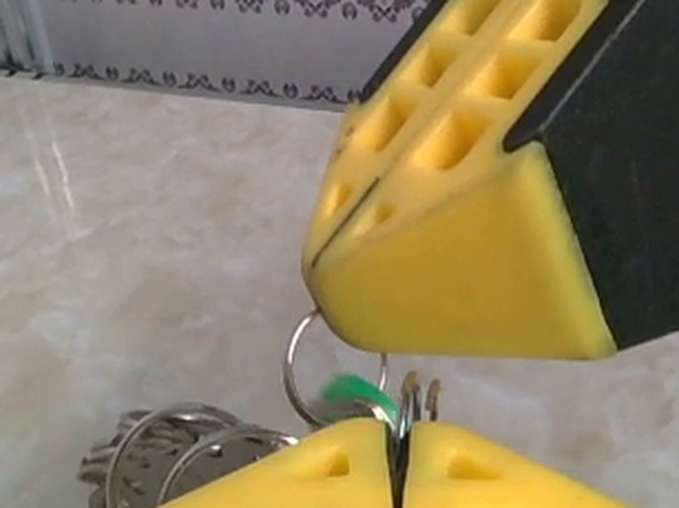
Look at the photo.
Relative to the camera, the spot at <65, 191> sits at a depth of 593 millimeters.
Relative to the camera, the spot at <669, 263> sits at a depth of 120 millimeters.
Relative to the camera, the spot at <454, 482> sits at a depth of 79 millimeters.
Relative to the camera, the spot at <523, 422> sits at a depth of 404 millimeters.
